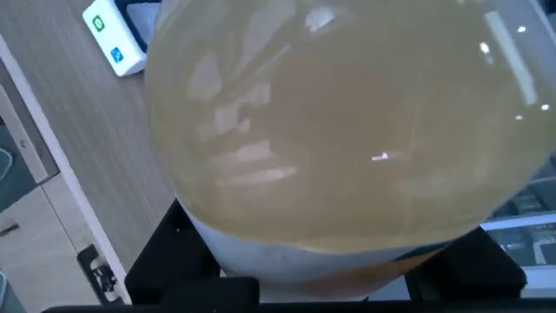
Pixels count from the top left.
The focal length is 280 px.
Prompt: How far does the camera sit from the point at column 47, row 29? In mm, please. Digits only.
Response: 347

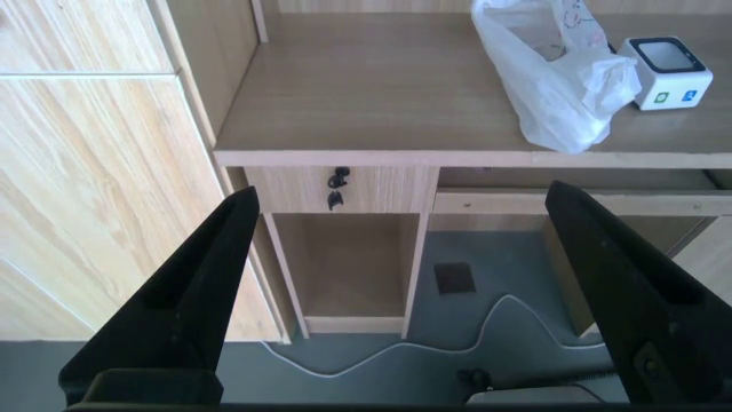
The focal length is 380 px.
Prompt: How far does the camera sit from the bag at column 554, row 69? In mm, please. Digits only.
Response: 469

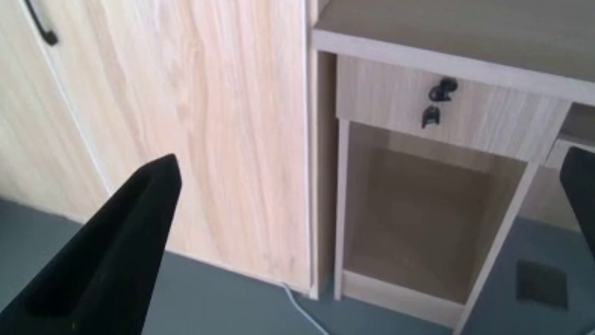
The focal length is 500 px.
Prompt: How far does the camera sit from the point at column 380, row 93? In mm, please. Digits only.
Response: 620

